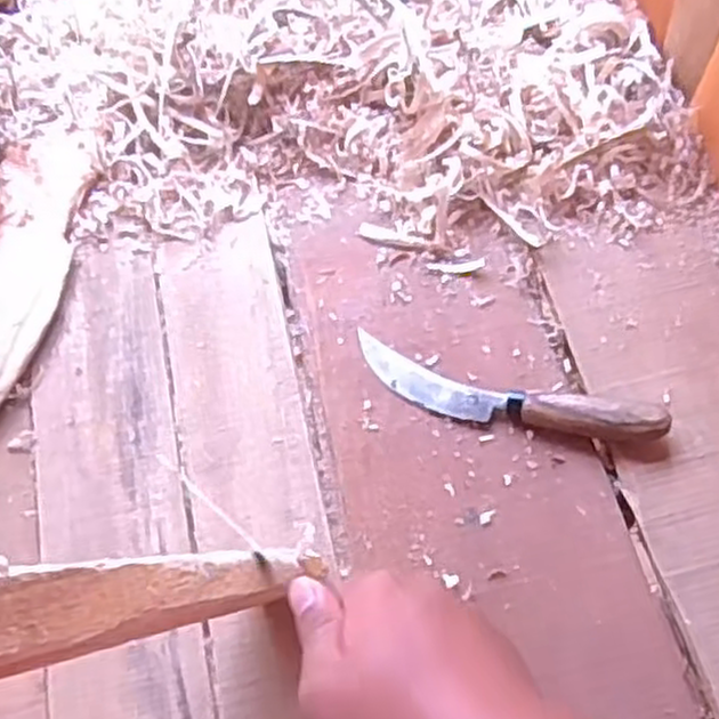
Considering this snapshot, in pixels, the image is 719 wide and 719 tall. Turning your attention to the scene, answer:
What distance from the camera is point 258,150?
679mm

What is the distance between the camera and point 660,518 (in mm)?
534

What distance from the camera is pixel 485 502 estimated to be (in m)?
0.548

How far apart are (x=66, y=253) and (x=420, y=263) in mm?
257

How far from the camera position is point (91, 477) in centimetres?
57.2

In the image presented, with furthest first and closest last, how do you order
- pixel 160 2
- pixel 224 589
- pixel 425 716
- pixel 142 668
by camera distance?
pixel 160 2 > pixel 142 668 > pixel 224 589 > pixel 425 716

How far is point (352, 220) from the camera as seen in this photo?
2.152 feet

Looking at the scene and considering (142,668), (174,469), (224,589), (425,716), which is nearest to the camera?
(425,716)

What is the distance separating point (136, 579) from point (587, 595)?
0.974ft

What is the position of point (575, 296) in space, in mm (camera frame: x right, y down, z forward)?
(152, -44, 609)

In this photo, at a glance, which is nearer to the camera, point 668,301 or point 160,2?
point 668,301

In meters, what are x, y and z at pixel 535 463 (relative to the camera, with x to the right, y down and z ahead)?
(0.112, 0.066, 0.555)

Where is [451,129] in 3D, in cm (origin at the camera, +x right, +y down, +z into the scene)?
(6.9, -17.2, 65.3)

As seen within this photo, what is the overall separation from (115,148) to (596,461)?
42.2cm

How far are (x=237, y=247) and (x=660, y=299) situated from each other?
0.304m

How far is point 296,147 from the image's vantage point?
67.9 centimetres

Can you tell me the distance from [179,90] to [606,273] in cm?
35.1

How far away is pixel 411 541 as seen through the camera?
0.539 m

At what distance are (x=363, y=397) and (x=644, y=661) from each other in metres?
0.235

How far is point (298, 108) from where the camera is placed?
2.223 ft

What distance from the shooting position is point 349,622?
0.368 metres

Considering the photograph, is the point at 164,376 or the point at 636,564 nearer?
the point at 636,564
